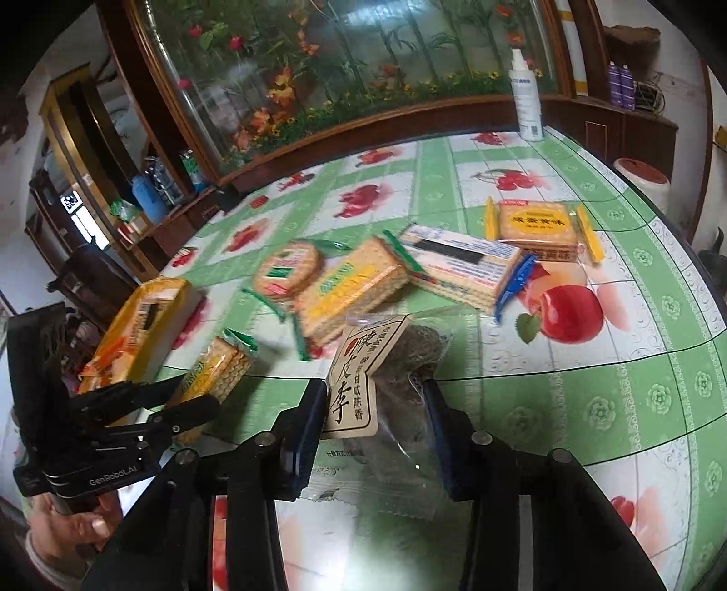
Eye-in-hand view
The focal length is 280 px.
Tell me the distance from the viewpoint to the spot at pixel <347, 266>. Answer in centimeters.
20.7 cm
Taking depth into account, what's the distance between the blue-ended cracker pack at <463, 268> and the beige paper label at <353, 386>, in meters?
0.123 m
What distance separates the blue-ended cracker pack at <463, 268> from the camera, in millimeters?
185 mm
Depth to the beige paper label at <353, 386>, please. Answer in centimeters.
10.4 cm
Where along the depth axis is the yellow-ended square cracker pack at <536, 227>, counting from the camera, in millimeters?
191 mm
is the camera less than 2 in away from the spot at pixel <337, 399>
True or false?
false
